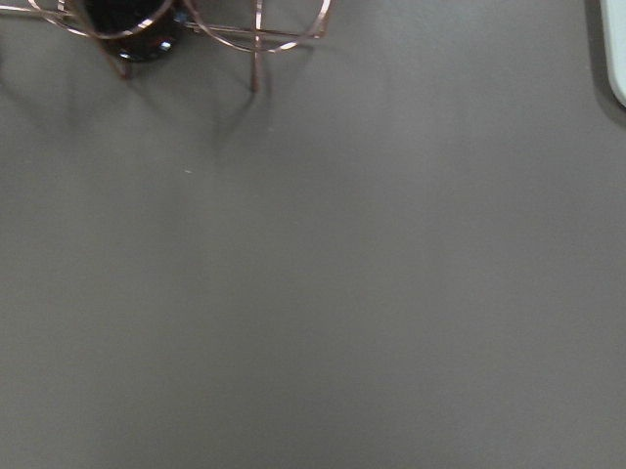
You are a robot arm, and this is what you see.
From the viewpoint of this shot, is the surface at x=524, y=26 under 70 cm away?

Yes.

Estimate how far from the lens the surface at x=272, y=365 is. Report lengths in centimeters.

30.4

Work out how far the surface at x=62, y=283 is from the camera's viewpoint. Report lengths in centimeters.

29.2

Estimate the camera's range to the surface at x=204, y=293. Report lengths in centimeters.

30.3

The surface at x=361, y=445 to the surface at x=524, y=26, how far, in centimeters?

33.6

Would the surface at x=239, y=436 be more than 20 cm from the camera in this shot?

Yes.

